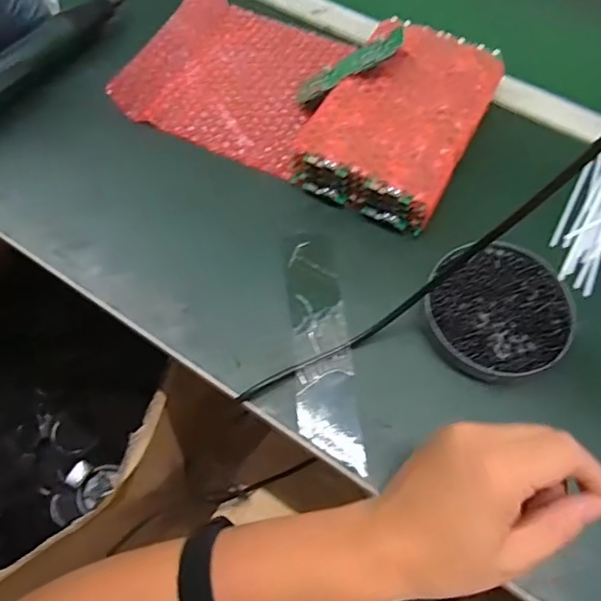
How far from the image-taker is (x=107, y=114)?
1.685ft

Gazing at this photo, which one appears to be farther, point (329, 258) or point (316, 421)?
point (329, 258)

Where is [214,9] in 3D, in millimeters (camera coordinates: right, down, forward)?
(-97, -327, 570)

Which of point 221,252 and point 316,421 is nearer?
point 316,421

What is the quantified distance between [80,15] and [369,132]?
34.7cm

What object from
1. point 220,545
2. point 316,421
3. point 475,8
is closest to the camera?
point 220,545

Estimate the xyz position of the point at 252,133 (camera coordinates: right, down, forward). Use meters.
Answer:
(-0.048, -0.165, 0.508)

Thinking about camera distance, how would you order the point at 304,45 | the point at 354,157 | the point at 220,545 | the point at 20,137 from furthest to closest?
1. the point at 304,45
2. the point at 20,137
3. the point at 354,157
4. the point at 220,545

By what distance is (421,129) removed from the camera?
1.503 feet

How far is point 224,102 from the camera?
529 mm

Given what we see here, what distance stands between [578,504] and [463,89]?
0.366m

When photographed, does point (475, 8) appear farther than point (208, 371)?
Yes

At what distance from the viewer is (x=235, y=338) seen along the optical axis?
1.398 ft

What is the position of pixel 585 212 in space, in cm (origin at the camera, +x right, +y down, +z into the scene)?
(26.3, -8.1, 47.2)

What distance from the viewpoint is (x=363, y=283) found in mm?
442

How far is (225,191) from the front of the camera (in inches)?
19.41

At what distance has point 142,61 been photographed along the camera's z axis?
1.683 ft

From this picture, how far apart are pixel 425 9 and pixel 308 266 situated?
0.452m

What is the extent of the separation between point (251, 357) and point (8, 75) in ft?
1.204

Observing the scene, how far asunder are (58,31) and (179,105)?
0.480ft

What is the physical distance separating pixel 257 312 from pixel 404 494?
200 mm

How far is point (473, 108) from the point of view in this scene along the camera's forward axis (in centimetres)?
47.2

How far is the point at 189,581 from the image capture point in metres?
0.308
